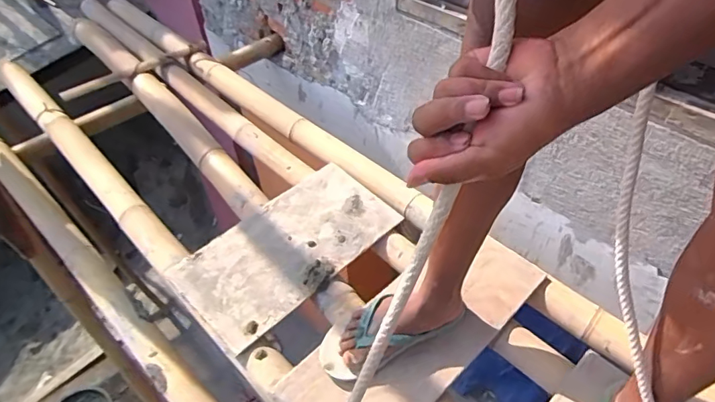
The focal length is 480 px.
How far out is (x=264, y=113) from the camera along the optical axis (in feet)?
4.284

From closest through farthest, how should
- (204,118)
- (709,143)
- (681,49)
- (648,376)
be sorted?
(681,49), (648,376), (709,143), (204,118)

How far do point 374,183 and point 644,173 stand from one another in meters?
0.547

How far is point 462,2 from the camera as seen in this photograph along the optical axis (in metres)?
1.028

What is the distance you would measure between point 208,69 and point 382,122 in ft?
1.800

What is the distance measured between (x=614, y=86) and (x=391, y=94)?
1029 millimetres

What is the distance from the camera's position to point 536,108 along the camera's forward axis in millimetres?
307

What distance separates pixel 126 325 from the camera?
914mm

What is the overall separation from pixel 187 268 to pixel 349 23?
2.502 feet

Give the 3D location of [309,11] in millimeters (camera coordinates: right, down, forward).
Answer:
(-139, -550, 1402)

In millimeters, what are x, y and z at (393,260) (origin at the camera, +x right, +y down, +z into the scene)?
(74, 124, 999)

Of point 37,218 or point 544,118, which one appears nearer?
point 544,118

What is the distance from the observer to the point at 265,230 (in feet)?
3.318

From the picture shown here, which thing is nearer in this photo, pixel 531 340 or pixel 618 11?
pixel 618 11

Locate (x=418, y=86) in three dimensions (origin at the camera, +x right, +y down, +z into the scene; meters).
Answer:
(0.154, -0.287, 1.213)

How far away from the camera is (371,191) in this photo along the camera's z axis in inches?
43.25

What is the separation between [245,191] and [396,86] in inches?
19.29

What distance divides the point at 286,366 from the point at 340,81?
90.8 centimetres

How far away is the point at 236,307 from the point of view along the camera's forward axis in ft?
2.944

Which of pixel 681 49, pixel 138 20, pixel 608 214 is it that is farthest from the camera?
pixel 138 20

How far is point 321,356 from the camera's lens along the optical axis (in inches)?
32.06

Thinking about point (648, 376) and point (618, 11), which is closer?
point (618, 11)

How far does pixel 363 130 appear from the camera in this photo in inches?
58.60
